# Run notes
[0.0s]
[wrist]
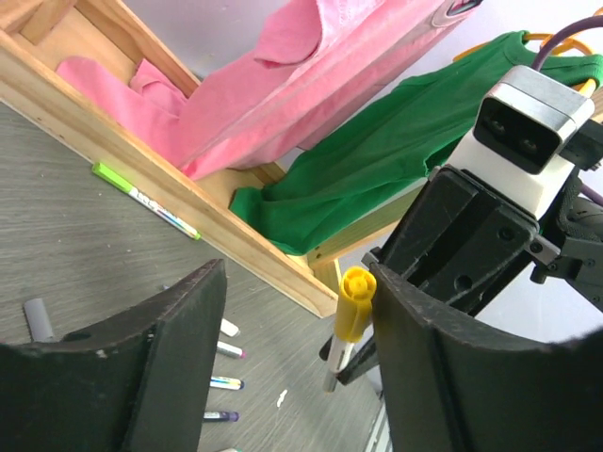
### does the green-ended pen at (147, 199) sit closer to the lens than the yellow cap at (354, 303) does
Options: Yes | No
No

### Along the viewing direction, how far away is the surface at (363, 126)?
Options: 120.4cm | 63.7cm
63.7cm

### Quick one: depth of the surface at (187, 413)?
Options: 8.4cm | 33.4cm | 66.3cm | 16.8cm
8.4cm

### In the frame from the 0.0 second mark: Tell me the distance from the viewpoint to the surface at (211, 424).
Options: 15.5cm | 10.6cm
10.6cm

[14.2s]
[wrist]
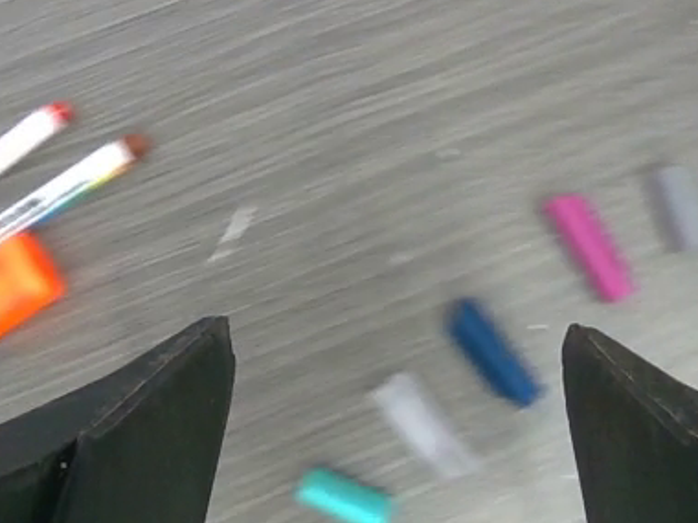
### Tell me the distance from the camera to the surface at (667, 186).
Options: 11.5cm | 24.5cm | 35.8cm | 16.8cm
24.5cm

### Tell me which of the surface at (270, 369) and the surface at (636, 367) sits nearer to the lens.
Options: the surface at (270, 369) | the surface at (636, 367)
the surface at (636, 367)

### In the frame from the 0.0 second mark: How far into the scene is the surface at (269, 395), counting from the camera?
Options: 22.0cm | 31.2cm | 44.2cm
44.2cm

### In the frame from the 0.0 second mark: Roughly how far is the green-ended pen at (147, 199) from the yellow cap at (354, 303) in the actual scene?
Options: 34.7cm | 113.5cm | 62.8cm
34.7cm

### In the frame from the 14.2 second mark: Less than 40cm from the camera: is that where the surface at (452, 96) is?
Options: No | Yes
Yes

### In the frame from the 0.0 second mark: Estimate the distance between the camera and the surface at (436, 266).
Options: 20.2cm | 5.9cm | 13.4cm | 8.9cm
20.2cm

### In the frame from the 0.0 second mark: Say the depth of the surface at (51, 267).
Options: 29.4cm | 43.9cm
29.4cm

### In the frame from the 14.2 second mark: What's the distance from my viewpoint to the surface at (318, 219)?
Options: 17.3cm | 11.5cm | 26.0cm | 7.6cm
26.0cm

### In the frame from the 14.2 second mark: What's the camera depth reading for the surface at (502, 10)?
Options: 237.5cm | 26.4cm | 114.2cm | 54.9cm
26.4cm

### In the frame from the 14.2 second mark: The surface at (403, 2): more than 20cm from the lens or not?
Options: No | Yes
Yes

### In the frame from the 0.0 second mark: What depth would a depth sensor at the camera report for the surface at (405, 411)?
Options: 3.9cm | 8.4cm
8.4cm

